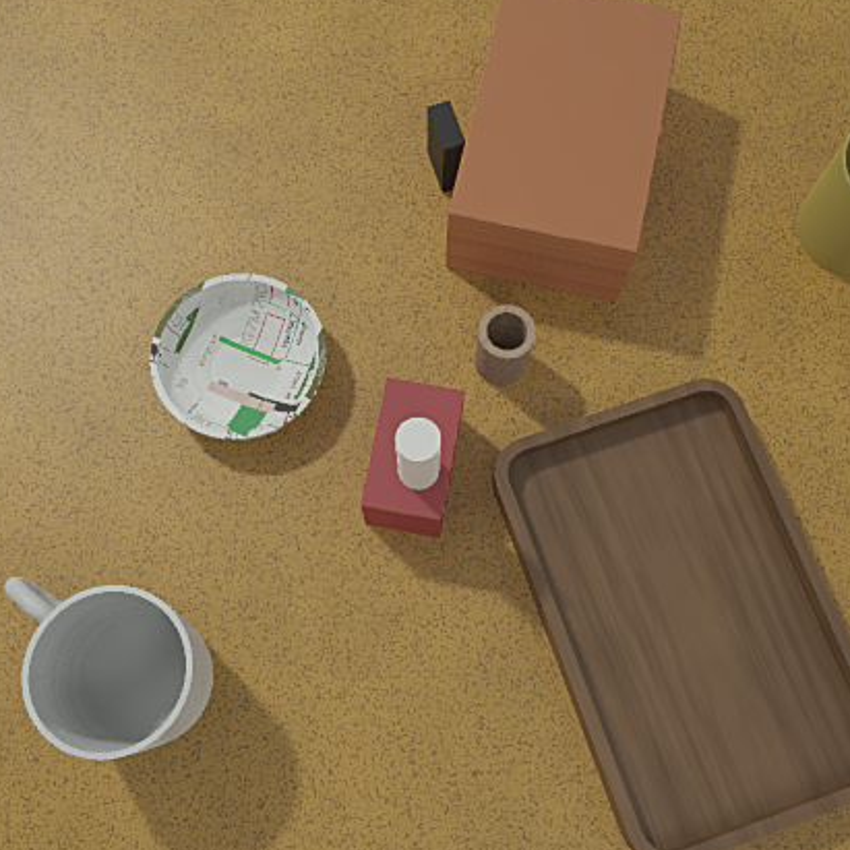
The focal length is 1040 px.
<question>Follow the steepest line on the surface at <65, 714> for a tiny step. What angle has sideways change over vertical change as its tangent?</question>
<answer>~4°.</answer>
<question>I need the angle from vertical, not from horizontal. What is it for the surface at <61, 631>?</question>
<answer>~3°.</answer>
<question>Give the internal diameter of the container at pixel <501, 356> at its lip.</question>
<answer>~0.9 inches.</answer>
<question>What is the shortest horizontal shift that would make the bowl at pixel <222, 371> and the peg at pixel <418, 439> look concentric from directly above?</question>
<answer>~5.1 inches.</answer>
